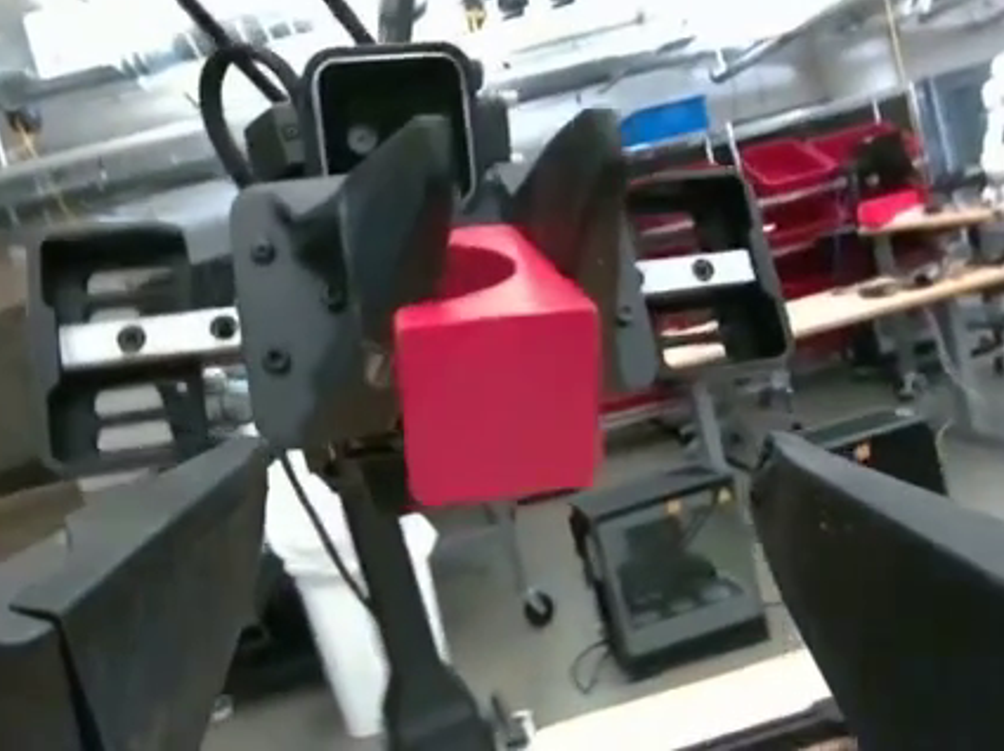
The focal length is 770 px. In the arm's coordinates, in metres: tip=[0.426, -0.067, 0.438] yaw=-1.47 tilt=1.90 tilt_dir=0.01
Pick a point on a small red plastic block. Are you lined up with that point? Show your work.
Small red plastic block: pixel (497, 369)
Where the gripper would land, going straight down: (520, 457)
Offset right in the image ≈ 0.001 m
Offset up in the image ≈ 0.006 m
Image right, in the arm's axes = (cos(yaw), sin(yaw)) = (cos(-1.47), sin(-1.47)) = (0.101, -0.995)
Image up, in the arm's axes = (-sin(yaw), cos(yaw)) = (0.995, 0.101)
Move = offset right · image right + offset up · image up = 0.001 · (0.101, -0.995) + 0.006 · (0.995, 0.101) = (0.006, 0.000) m
Goal = tip + move = (0.426, -0.067) + (0.006, 0.000) = (0.432, -0.067) m
Length of the move = √(0.006² + 0.000²) = 0.006 m
Lined up (within 0.02 m)? 0.006 < 0.02, so yes
